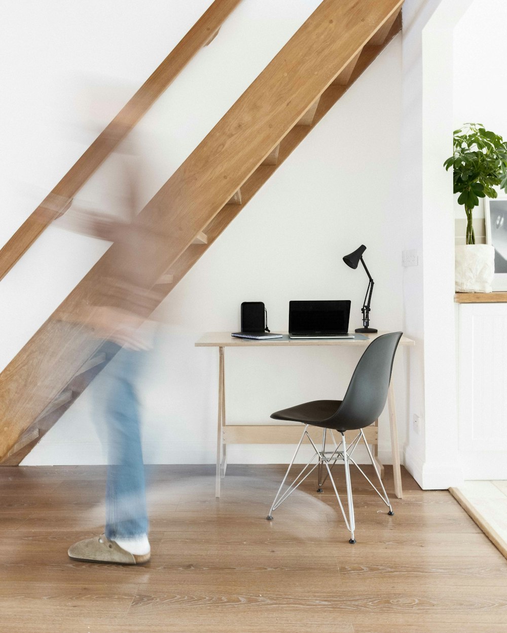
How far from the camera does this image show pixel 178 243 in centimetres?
216

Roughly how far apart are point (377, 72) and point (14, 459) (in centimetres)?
318

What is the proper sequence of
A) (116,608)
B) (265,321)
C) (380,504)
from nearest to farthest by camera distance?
(116,608)
(380,504)
(265,321)

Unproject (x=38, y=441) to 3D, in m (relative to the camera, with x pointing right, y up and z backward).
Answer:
(-1.30, -0.76, -3.22)

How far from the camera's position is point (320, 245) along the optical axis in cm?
321

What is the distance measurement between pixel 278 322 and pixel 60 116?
1875 mm

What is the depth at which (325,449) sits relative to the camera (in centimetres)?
316

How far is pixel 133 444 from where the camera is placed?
78.7 inches

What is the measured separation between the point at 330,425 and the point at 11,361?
4.35 ft

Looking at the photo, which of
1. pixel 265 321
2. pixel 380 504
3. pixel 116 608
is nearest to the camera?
pixel 116 608

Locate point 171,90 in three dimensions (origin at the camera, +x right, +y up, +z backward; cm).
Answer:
(-49, 135, -320)

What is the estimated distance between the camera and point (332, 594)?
181 centimetres

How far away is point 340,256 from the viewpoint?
3.22 meters

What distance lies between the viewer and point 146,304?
2.11 metres

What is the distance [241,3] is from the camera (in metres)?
3.13

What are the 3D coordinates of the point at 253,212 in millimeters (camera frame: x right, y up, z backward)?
(-2, 625, -3203)

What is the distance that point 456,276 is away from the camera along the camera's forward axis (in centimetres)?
284

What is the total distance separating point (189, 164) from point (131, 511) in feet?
4.48

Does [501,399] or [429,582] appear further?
[501,399]

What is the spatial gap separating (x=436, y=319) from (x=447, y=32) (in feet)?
4.84

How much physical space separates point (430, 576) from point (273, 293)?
1772 mm

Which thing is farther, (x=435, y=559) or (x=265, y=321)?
(x=265, y=321)

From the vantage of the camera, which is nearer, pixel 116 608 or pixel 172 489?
pixel 116 608
